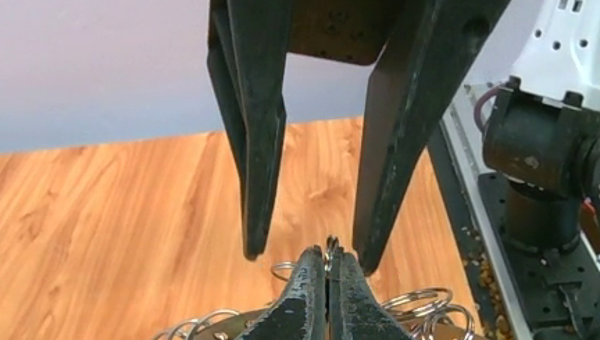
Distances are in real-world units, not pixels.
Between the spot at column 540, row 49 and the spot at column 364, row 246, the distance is 12.3 in.
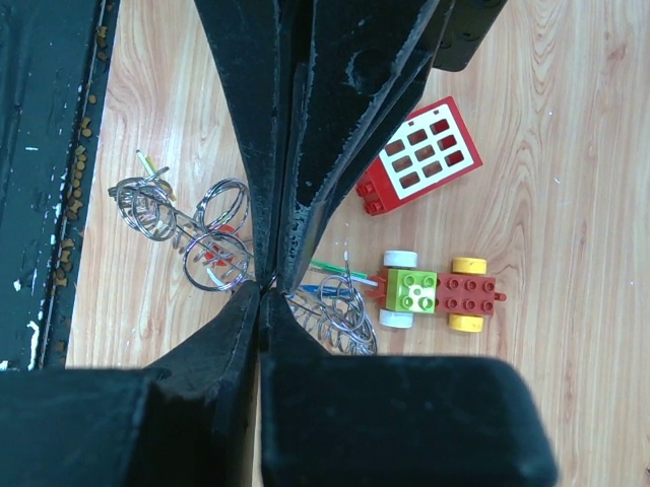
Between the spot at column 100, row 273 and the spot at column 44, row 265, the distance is 1.7 in.
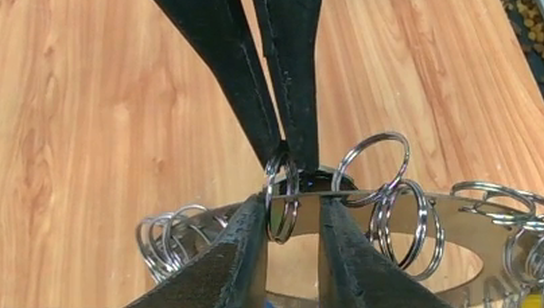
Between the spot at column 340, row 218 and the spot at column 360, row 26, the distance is 12.6 in.
